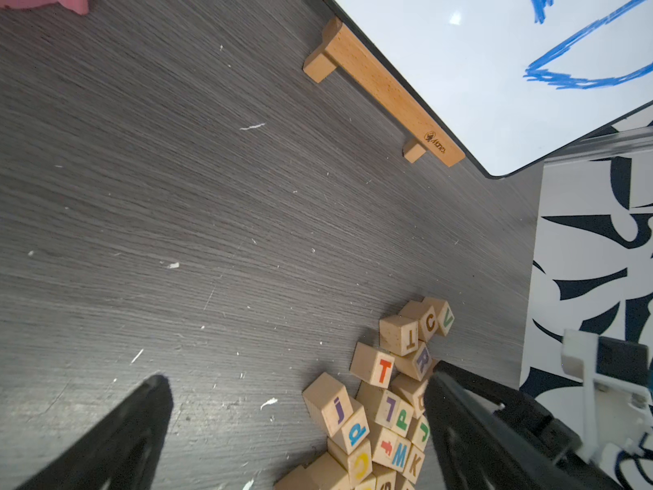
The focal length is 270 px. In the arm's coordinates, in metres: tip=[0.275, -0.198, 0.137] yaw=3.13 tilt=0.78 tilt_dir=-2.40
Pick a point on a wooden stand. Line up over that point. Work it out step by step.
Wooden stand: at (341, 52)
Going straight down, the gripper lands at: (190, 318)
Gap right in the image ~ 0.093 m
Gap up in the image ~ 0.184 m
Image right, in the arm's axes = (cos(yaw), sin(yaw)) = (cos(3.13), sin(3.13)) = (-1.000, 0.012)
Image up, in the arm's axes = (-sin(yaw), cos(yaw)) = (-0.012, -1.000)
Move = gap right * image right + gap up * image up = 0.093 * (-1.000, 0.012) + 0.184 * (-0.012, -1.000) = (-0.095, -0.183) m
Target = tip + move = (0.275, -0.198) + (-0.095, -0.183) = (0.180, -0.381) m
Distance to move = sqrt((-0.095)**2 + (-0.183)**2) = 0.206 m
Lined up to begin with (within 0.02 m)? 0.206 >= 0.02, so no
